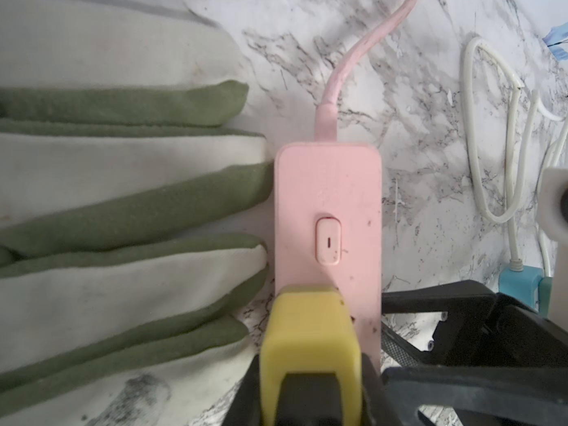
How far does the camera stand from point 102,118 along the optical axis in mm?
89

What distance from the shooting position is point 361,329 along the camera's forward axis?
98 millimetres

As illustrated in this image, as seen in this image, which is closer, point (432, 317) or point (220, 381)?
point (220, 381)

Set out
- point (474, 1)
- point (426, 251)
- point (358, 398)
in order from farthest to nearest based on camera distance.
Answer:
point (474, 1), point (426, 251), point (358, 398)

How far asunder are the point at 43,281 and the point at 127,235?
0.023 meters

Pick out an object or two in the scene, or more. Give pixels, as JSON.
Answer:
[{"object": "yellow charger", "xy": [309, 332]}]

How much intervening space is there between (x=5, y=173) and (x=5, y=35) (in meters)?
0.034

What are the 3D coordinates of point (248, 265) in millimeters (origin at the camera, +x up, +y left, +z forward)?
(-19, 13, 111)

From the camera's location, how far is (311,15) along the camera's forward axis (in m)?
0.141

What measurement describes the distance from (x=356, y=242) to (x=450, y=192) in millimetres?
183

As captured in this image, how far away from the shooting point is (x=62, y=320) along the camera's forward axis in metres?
0.086

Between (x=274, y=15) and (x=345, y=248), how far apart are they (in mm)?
108

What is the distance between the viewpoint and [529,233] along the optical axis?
1.190 ft

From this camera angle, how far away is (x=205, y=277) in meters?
0.102

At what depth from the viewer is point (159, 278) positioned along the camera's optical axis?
9.6 centimetres

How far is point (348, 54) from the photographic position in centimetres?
14.5

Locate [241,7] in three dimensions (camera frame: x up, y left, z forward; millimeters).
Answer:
(84, 18, 120)

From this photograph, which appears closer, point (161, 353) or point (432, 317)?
point (161, 353)
